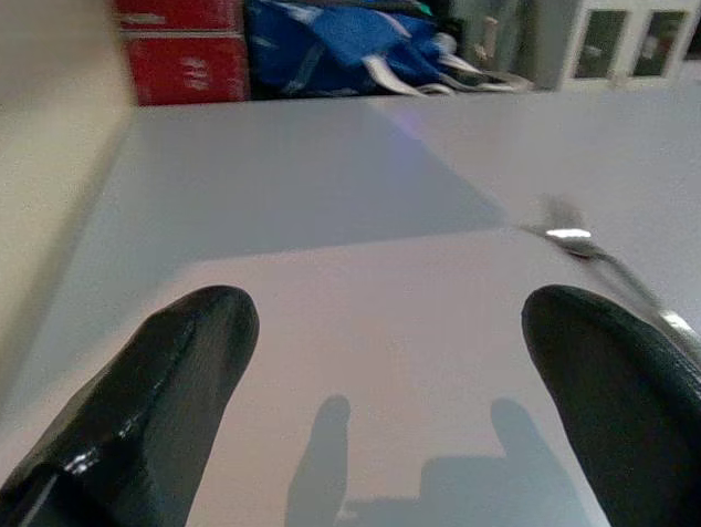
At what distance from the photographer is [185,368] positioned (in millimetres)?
69

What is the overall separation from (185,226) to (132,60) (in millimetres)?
401

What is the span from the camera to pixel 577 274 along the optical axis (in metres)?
0.286

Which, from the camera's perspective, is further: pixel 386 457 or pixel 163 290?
pixel 163 290

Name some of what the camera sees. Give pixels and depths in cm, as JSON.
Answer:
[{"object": "fork", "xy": [594, 258], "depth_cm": 30.4}]

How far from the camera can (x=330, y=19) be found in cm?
73.5

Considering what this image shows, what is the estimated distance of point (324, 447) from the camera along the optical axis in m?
0.177

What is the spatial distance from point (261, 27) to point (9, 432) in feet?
2.346

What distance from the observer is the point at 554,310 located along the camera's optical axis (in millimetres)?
92

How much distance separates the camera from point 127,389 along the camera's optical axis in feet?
0.204

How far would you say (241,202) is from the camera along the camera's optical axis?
0.373 metres

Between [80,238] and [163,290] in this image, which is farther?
[80,238]

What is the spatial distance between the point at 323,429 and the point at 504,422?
7.6 centimetres

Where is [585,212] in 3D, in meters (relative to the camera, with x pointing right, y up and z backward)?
(0.192, 0.042, -0.364)

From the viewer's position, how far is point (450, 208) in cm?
36.6

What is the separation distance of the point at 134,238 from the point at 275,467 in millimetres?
212

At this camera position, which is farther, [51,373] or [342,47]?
[342,47]

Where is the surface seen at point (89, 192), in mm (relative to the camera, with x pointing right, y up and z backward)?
(-221, 60, -381)
